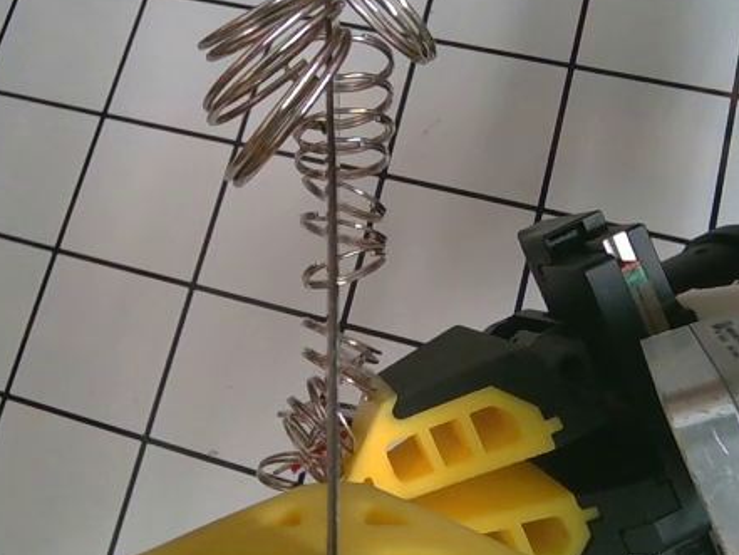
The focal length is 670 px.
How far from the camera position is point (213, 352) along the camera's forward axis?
411 millimetres

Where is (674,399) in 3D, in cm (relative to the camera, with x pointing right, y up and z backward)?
(4.5, -1.8, -10.2)

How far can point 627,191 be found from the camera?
0.418 meters

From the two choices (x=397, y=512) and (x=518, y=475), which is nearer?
(x=397, y=512)

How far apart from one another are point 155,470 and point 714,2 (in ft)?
1.520

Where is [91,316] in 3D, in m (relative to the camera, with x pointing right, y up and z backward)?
(-0.181, -0.025, -0.420)

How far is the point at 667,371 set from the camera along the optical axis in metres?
0.109

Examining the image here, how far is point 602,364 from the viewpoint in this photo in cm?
16.5

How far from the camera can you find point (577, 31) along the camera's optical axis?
0.441 metres

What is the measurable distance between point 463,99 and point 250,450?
10.23 inches

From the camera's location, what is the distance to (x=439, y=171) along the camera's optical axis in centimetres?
42.7

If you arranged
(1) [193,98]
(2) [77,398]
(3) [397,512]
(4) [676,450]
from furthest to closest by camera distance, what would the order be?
(1) [193,98]
(2) [77,398]
(4) [676,450]
(3) [397,512]

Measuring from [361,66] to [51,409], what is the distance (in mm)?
302

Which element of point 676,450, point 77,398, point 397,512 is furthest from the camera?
point 77,398

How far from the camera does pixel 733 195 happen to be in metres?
0.414

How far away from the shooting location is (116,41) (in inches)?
18.10

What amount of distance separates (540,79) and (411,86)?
0.083 metres

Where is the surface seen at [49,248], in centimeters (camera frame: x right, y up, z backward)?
(-21.6, 1.9, -43.1)

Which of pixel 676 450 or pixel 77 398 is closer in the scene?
pixel 676 450

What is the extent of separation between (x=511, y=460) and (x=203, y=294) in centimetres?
29.5

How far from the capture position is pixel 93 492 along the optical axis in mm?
397
